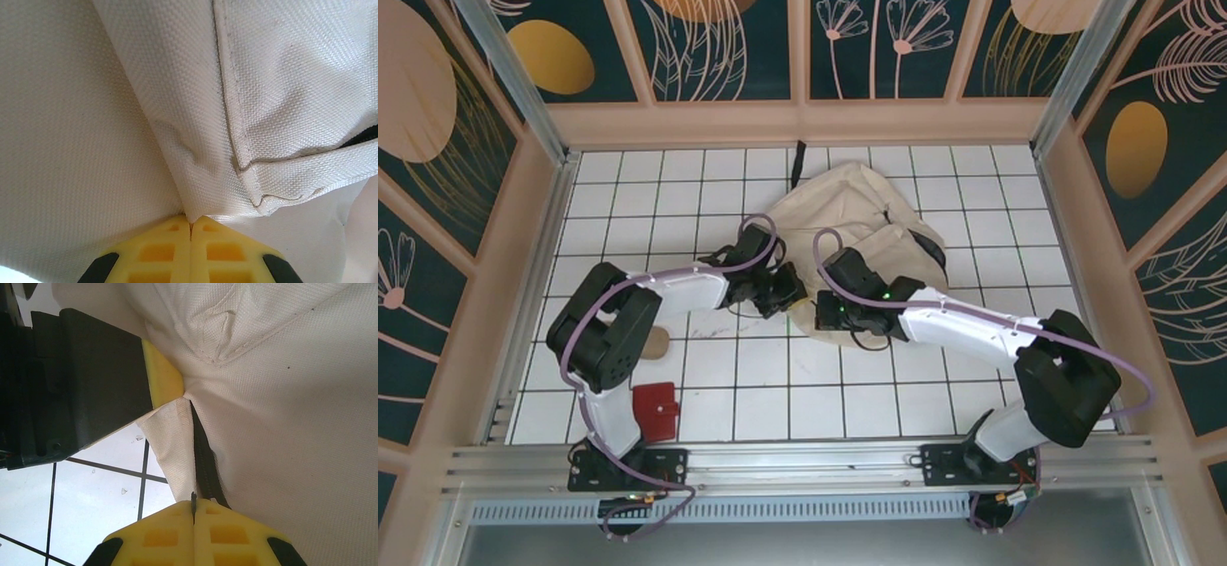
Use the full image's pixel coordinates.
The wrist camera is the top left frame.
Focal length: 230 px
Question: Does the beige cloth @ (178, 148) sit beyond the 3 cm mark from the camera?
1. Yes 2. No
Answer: 1.

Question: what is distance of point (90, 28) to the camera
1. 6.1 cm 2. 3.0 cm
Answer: 1.

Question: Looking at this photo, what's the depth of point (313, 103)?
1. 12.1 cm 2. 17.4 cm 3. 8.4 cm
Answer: 3.

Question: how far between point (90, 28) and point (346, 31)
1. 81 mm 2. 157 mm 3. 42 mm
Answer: 1.

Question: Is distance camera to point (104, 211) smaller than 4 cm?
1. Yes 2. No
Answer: 2.

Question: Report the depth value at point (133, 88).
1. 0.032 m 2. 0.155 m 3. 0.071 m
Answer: 3.

